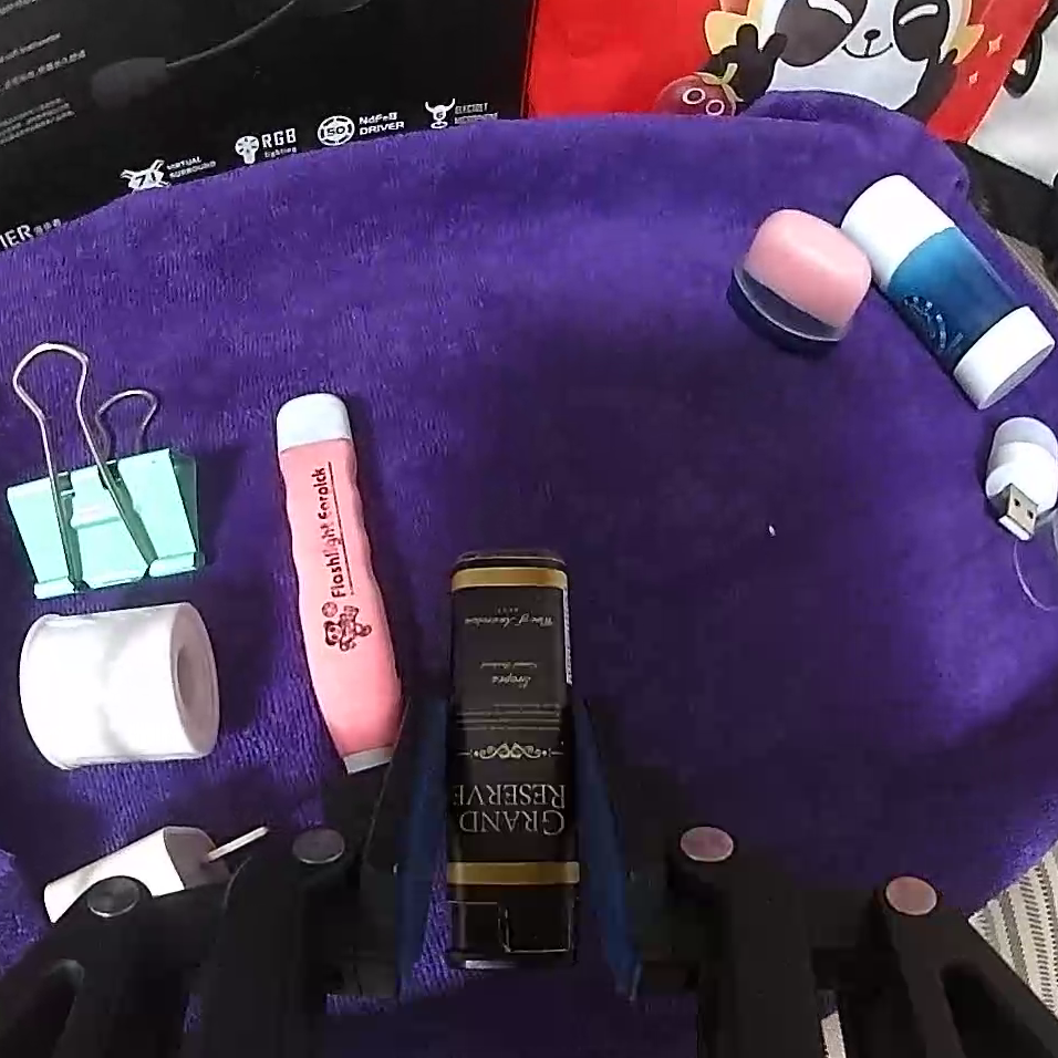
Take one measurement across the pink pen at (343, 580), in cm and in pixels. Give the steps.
Physical size ≈ 1.5 cm
Edges: (297, 589), (373, 575)
Apparent size = sqrt((373 - 297)^2 + (589 - 575)^2) = 77 px
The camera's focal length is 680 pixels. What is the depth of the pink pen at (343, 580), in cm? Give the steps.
Depth = focal length * physical size / apparent size = 680 * 1.5 / 77 = 13.2 cm
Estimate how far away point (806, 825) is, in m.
0.124
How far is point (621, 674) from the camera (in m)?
0.134
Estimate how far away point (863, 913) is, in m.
0.066
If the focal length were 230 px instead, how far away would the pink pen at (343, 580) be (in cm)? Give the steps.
Depth = focal length * physical size / apparent size = 230 * 1.5 / 77 = 4.5 cm
